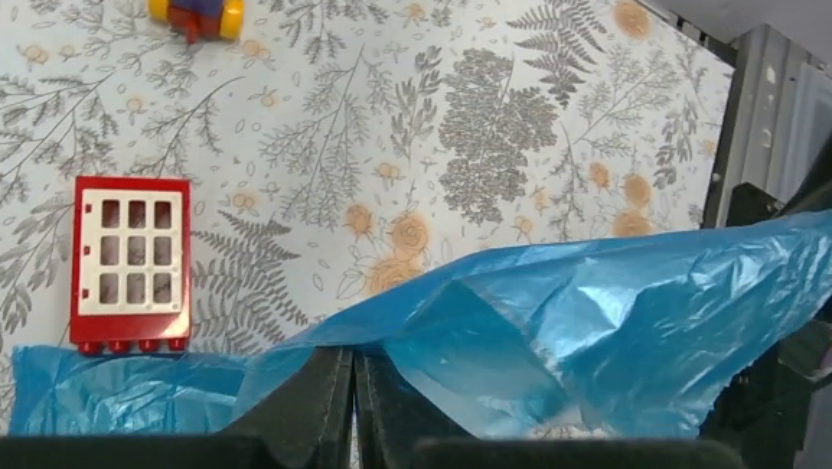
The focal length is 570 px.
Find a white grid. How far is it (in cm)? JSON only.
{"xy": [93, 196], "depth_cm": 32.1}
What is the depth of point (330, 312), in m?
0.382
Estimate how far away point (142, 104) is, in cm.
37.6
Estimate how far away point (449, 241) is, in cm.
42.1
